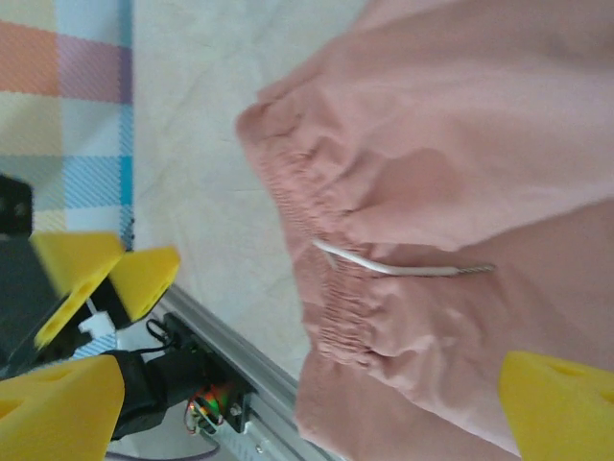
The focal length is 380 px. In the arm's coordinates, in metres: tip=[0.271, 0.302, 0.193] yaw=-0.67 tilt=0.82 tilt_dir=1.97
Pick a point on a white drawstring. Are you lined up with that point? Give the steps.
White drawstring: pixel (446, 271)
Going straight down, the gripper lands at: (504, 272)
Gap right in the picture ≈ -0.026 m
Gap up in the picture ≈ 0.000 m
Picture right, in the arm's axes = (cos(yaw), sin(yaw)) = (cos(-0.67), sin(-0.67)) = (0.784, -0.621)
Picture up, in the arm's axes = (-sin(yaw), cos(yaw)) = (0.621, 0.784)
Move = gap right × picture right + gap up × picture up = -0.026 × (0.784, -0.621) + 0.000 × (0.621, 0.784) = (-0.020, 0.016) m
Goal = tip + move = (0.271, 0.302) + (-0.020, 0.016) = (0.251, 0.318) m
Distance to move = √((-0.020)² + 0.016²) = 0.026 m
Lined up (within 0.02 m)? 0.026 ≥ 0.02, so no
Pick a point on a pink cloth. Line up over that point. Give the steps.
Pink cloth: pixel (444, 134)
Going straight down, the gripper lands at: (504, 272)
Gap right in the picture ≈ -0.014 m
Gap up in the picture ≈ 0.071 m
Picture right, in the arm's axes = (cos(yaw), sin(yaw)) = (cos(-0.67), sin(-0.67)) = (0.784, -0.621)
Picture up, in the arm's axes = (-sin(yaw), cos(yaw)) = (0.621, 0.784)
Move = gap right × picture right + gap up × picture up = -0.014 × (0.784, -0.621) + 0.071 × (0.621, 0.784) = (0.033, 0.064) m
Goal = tip + move = (0.271, 0.302) + (0.033, 0.064) = (0.304, 0.366) m
Distance to move = √(0.033² + 0.064²) = 0.072 m
Lined up before moving (within 0.02 m)? 0.072 ≥ 0.02, so no
